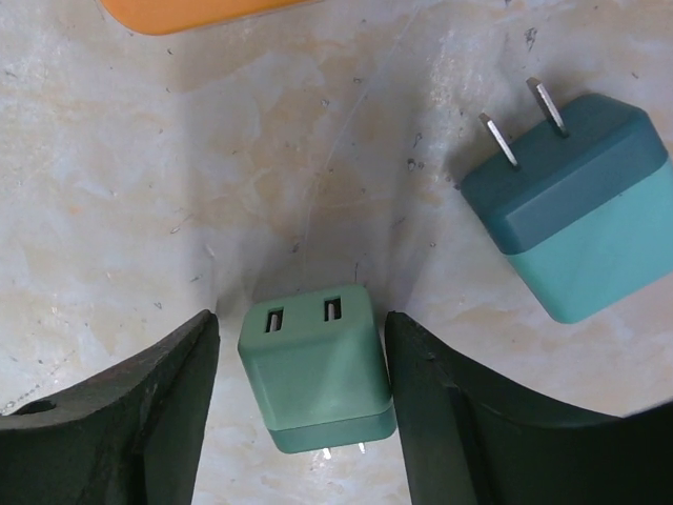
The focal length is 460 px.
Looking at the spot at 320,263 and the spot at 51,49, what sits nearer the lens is the spot at 51,49.
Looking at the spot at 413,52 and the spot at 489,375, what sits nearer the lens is the spot at 489,375.
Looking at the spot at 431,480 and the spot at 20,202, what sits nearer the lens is the spot at 431,480.
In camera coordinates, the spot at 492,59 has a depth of 0.12 m.
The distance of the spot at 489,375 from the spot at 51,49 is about 0.13 m.
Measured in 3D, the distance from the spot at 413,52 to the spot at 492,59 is 0.02 m.
